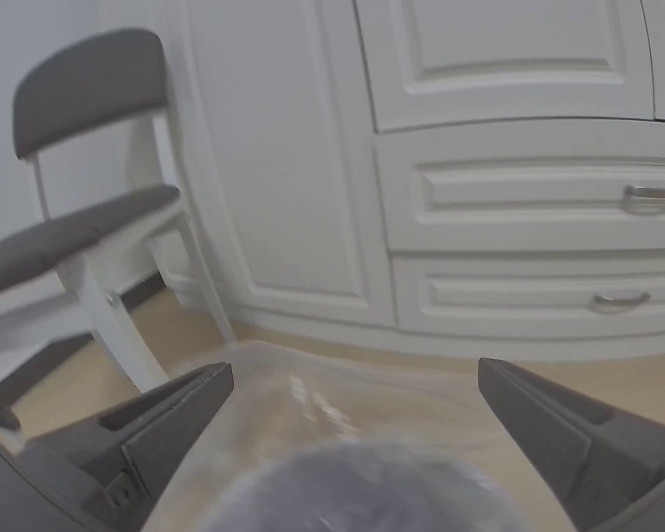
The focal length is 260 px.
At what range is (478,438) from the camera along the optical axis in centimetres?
35.4

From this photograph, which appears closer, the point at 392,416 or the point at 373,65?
the point at 373,65

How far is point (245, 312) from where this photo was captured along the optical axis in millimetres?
717

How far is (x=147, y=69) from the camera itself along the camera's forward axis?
36.4cm

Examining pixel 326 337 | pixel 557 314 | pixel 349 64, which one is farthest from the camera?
pixel 326 337

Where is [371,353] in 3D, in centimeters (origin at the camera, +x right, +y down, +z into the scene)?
(8.5, 19.5, 57.6)

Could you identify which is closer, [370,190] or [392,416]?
[370,190]

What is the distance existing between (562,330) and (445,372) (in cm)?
23.3

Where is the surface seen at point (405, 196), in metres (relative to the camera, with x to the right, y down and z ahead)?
(0.105, -0.098, 0.360)

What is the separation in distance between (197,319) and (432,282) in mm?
735

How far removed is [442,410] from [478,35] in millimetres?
571

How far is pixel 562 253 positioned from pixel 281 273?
1.699 ft

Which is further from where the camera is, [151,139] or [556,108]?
[151,139]

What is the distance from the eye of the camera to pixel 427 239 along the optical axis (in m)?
0.38

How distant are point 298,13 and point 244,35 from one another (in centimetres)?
11.0

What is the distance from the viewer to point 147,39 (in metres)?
0.34

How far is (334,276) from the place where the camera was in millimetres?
511

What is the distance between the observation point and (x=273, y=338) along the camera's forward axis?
0.68 metres

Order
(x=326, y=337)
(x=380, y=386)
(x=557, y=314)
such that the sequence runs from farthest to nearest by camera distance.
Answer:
1. (x=326, y=337)
2. (x=380, y=386)
3. (x=557, y=314)

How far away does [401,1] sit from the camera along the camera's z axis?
233 millimetres

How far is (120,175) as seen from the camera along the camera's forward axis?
681 mm

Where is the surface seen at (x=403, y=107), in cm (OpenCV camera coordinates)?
(9.5, -21.1, 30.8)

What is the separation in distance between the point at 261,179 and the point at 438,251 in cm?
33.3
